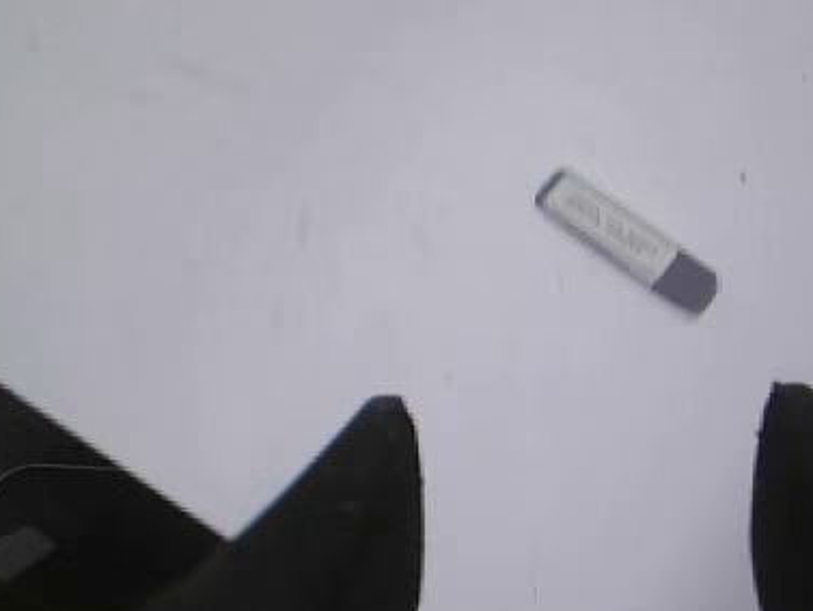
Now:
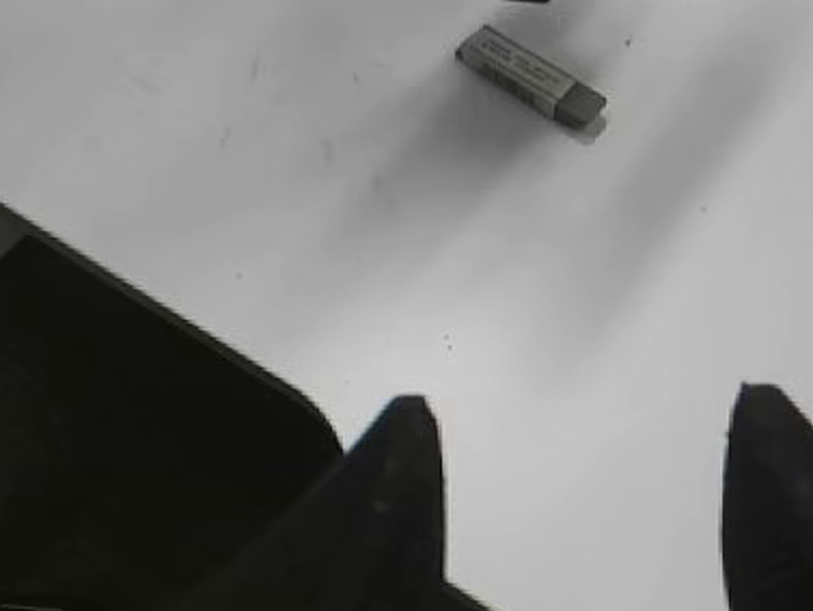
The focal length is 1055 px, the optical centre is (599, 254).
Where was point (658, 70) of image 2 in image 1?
[778, 216]
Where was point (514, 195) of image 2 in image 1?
[605, 396]
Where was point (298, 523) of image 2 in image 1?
on the gripper
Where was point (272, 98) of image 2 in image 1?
[328, 267]
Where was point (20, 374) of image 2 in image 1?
hidden
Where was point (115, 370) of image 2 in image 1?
hidden
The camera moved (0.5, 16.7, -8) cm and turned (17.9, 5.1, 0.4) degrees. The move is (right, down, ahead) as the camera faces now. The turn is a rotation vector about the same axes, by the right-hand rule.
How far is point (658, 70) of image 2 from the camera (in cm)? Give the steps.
In image 1: (778, 216)
Lens distortion: small
Without the rotation = (778, 216) rotated by (-17.9, -5.1, -0.4) degrees = (688, 551)
Disparity in y = 551 - 70 = 481 px
Pixels from centre = 551 - 254 = 297 px
Depth = (focal length * move down - pixels from centre * move ahead) / disparity = (1055 * 16.7 - 297 * (-8)) / 481 = (17618.5 - (-2376)) / 481 = 19994.5 / 481 = 41.6 cm
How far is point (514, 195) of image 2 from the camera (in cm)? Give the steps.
In image 1: (605, 396)
Lens distortion: small
Without the rotation = (605, 396) rotated by (-17.9, -5.1, -0.4) degrees = (508, 760)
Disparity in y = 760 - 195 = 565 px
Pixels from centre = 760 - 254 = 506 px
Depth = (focal length * move down - pixels from centre * move ahead) / disparity = (1055 * 16.7 - 506 * (-8)) / 565 = (17618.5 - (-4048)) / 565 = 21666.5 / 565 = 38.3 cm
